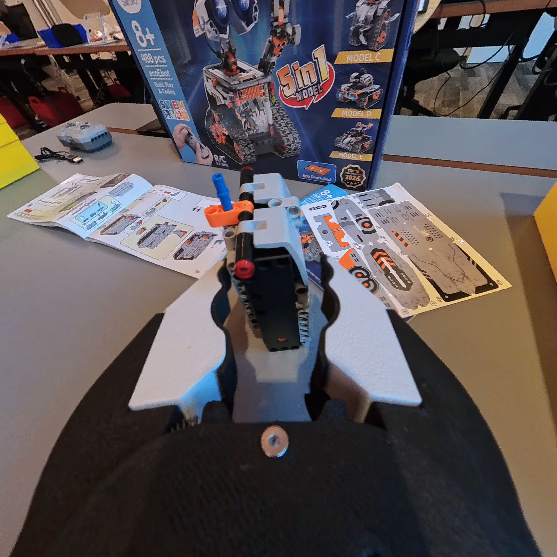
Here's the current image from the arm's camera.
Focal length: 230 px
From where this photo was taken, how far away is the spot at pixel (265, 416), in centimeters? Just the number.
15.6
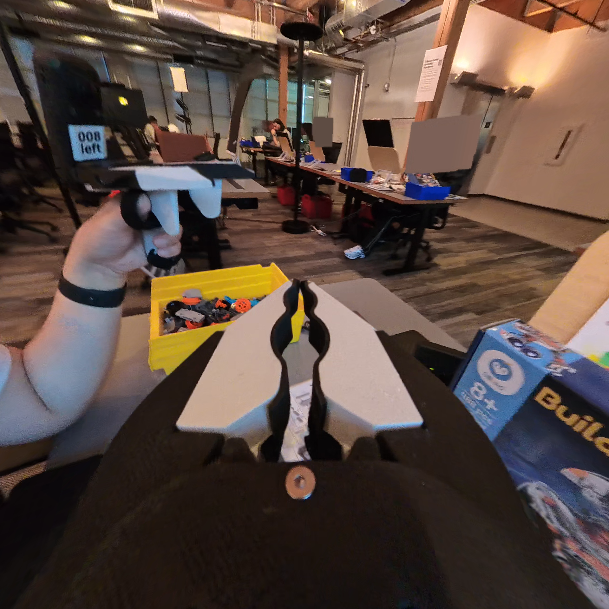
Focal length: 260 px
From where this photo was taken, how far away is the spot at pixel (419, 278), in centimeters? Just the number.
247.0
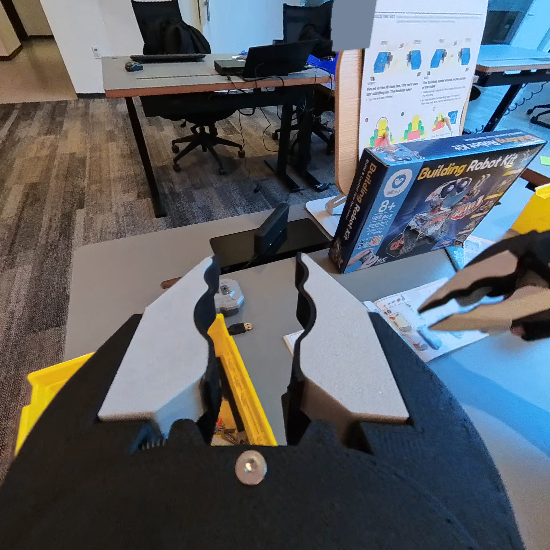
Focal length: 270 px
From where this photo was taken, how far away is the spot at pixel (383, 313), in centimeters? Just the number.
47.5
